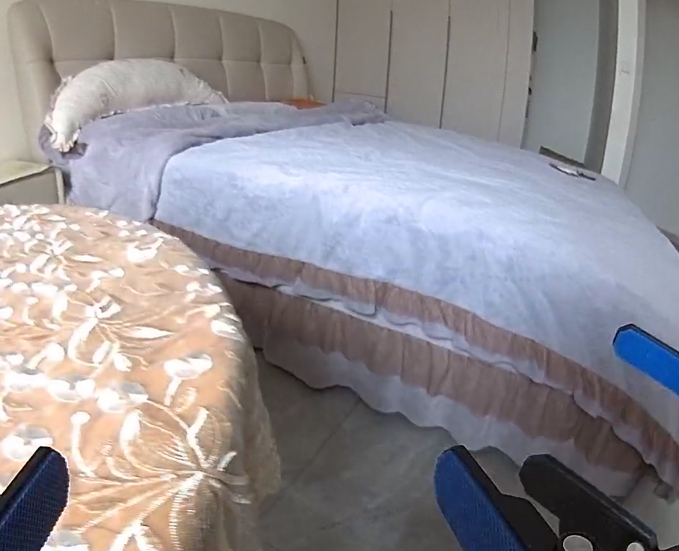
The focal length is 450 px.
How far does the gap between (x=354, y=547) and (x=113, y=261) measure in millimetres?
627

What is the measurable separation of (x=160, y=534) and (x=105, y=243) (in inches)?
12.90

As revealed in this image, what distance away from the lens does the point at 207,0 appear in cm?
196.6

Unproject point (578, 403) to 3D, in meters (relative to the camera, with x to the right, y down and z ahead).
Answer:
(0.461, 0.218, 0.741)

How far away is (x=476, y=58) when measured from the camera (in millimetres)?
2920

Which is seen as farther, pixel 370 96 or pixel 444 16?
pixel 370 96

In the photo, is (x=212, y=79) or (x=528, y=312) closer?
(x=528, y=312)

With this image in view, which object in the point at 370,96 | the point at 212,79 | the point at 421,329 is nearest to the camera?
the point at 421,329

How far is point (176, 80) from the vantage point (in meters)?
1.612

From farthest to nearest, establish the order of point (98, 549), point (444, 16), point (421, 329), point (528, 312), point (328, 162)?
1. point (444, 16)
2. point (328, 162)
3. point (421, 329)
4. point (528, 312)
5. point (98, 549)

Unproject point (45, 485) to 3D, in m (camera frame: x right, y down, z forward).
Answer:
(-0.066, 0.047, 0.079)

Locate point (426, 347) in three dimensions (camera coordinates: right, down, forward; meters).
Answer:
(0.177, 0.140, 0.891)

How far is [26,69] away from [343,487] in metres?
1.613

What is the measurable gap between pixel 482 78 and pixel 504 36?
1.249 feet

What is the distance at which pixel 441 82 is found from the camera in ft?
10.145

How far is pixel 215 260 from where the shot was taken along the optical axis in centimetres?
105.9

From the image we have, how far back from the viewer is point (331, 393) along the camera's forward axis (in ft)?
3.467

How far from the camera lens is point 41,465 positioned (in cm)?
8.0

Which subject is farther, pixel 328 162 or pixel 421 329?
pixel 328 162

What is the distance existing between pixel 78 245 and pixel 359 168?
0.748 metres

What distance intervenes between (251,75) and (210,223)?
1.627 metres

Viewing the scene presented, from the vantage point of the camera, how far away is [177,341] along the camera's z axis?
258mm

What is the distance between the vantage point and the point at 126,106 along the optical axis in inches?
54.54
